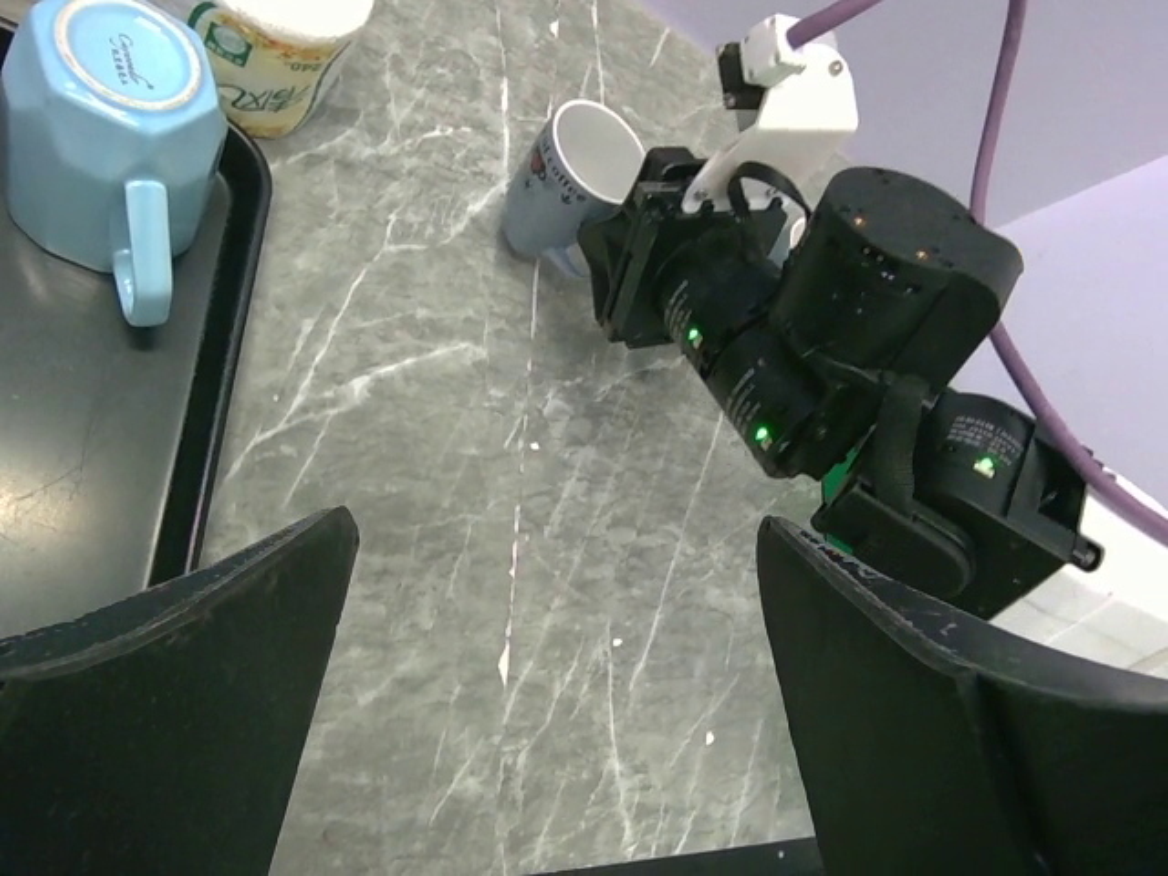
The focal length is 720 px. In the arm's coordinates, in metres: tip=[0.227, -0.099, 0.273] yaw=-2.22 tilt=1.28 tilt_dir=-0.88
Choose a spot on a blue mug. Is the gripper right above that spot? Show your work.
Blue mug: pixel (110, 119)
Going straight down, the gripper lands at: (239, 609)
Error right in the picture ≈ -0.096 m
Error up in the picture ≈ 0.164 m
Picture right, in the arm's axes = (cos(yaw), sin(yaw)) = (cos(-2.22), sin(-2.22)) = (-0.605, -0.797)
Picture up, in the arm's axes = (-sin(yaw), cos(yaw)) = (0.797, -0.605)
Move = error right * picture right + error up * picture up = -0.096 * (-0.605, -0.797) + 0.164 * (0.797, -0.605) = (0.189, -0.023) m
New position = tip + move = (0.227, -0.099) + (0.189, -0.023) = (0.416, -0.122) m
Distance to move = sqrt(0.189^2 + (-0.023)^2) = 0.190 m
Lined up (within 0.02 m)? 0.190 >= 0.02, so no
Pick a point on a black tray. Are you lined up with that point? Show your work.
Black tray: pixel (73, 457)
Going straight down, the gripper lands at: (239, 609)
Error right in the picture ≈ -0.081 m
Error up in the picture ≈ 0.062 m
Picture right, in the arm's axes = (cos(yaw), sin(yaw)) = (cos(-2.22), sin(-2.22)) = (-0.605, -0.797)
Picture up, in the arm's axes = (-sin(yaw), cos(yaw)) = (0.797, -0.605)
Move = error right * picture right + error up * picture up = -0.081 * (-0.605, -0.797) + 0.062 * (0.797, -0.605) = (0.098, 0.027) m
New position = tip + move = (0.227, -0.099) + (0.098, 0.027) = (0.325, -0.072) m
Distance to move = sqrt(0.098^2 + 0.027^2) = 0.102 m
Lined up (within 0.02 m)? 0.102 >= 0.02, so no
